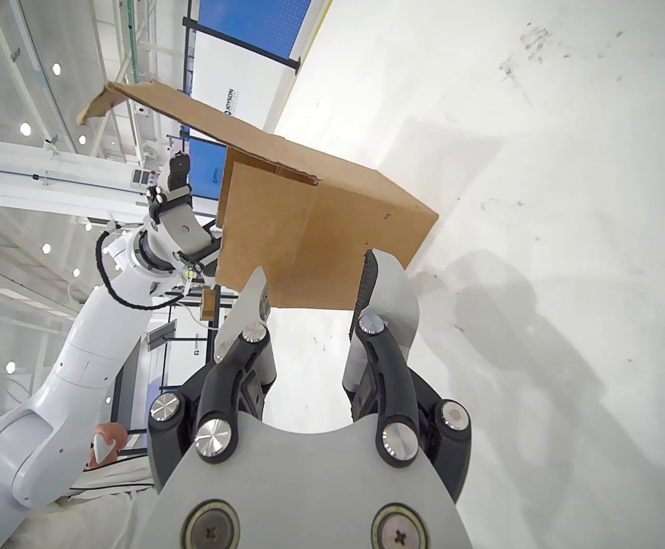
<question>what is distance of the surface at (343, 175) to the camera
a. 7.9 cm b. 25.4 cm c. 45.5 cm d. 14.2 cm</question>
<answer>d.</answer>
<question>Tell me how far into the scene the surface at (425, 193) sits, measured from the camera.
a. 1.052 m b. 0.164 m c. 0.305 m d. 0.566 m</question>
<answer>b.</answer>
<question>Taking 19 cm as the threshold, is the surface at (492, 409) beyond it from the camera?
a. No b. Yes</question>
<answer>a.</answer>
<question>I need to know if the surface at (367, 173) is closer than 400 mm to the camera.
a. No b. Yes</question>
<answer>b.</answer>
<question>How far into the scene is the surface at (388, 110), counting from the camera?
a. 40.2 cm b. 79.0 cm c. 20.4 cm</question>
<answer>c.</answer>
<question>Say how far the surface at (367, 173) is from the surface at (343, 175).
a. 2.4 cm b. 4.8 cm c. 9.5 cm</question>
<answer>b.</answer>
